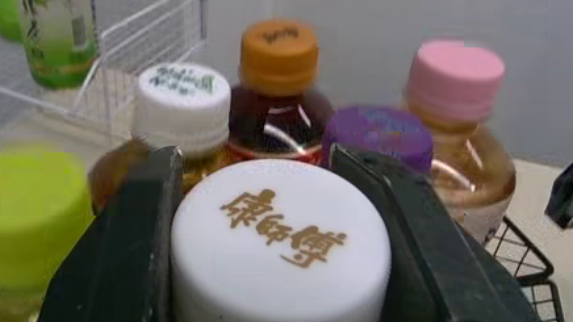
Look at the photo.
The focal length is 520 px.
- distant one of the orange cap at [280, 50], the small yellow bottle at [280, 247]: orange cap
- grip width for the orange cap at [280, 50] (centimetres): 3.0
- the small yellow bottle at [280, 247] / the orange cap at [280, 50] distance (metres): 0.135
